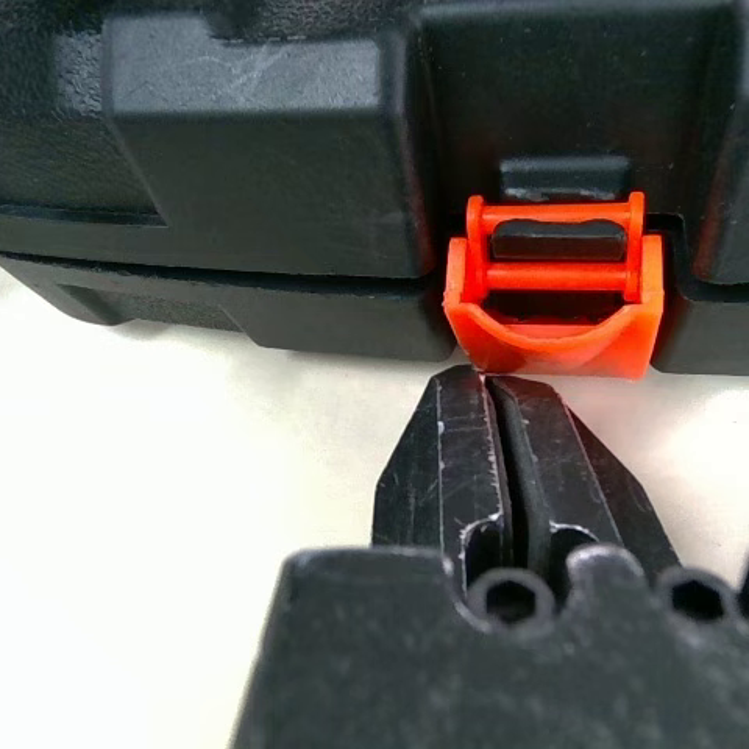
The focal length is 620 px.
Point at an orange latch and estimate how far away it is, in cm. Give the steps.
Location: (614, 347)
Opposite edges: (447, 285), (662, 285)
Apparent size = 662 - 447 = 215 px
True size ~ 2.6 cm
Depth = focal length * true size / apparent size = 620 * 2.6 / 215 = 7.5 cm
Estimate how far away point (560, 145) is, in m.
0.073
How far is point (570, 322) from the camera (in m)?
0.077
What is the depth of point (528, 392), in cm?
8.3
